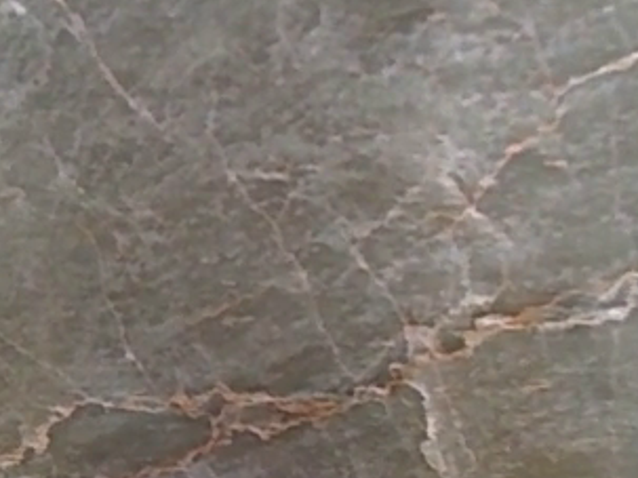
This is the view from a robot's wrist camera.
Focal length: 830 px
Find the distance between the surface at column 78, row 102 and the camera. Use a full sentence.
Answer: In this image, the depth of the surface at column 78, row 102 is roughly 2.8 inches.
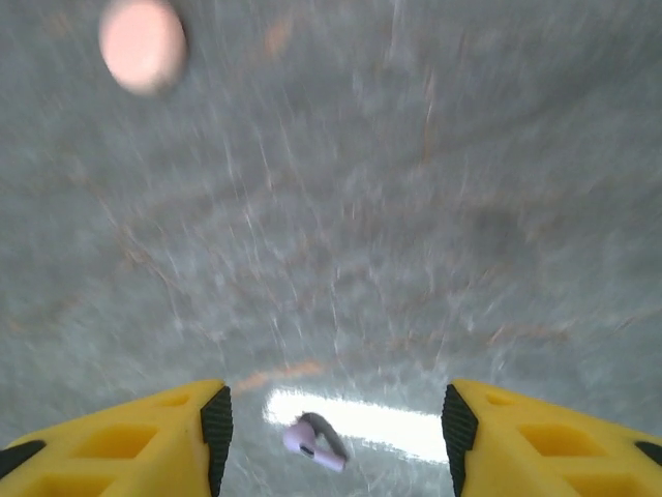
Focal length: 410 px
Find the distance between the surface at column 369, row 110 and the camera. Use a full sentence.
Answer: In this image, the depth of the surface at column 369, row 110 is roughly 7.4 inches.
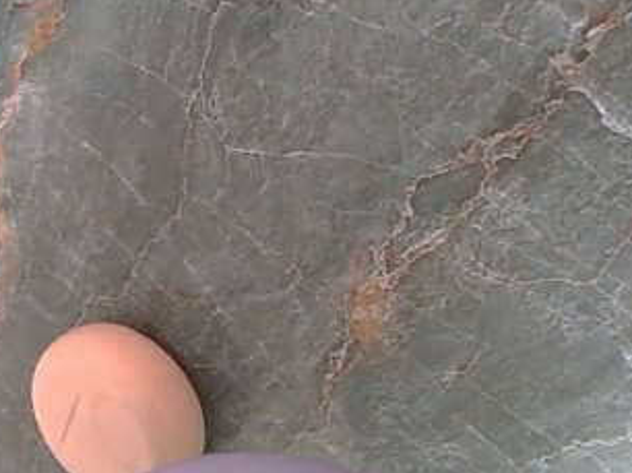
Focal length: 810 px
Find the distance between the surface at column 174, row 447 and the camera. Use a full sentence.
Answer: In this image, the depth of the surface at column 174, row 447 is roughly 7.5 inches.
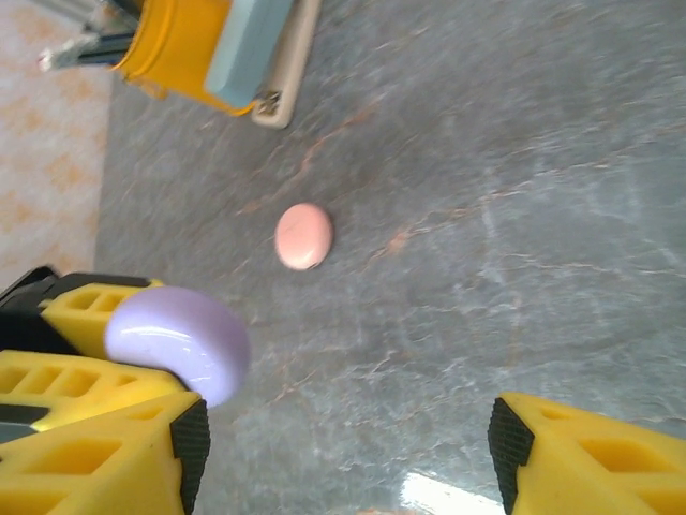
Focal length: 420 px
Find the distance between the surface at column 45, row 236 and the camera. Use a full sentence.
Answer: In this image, the depth of the surface at column 45, row 236 is roughly 25.4 inches.
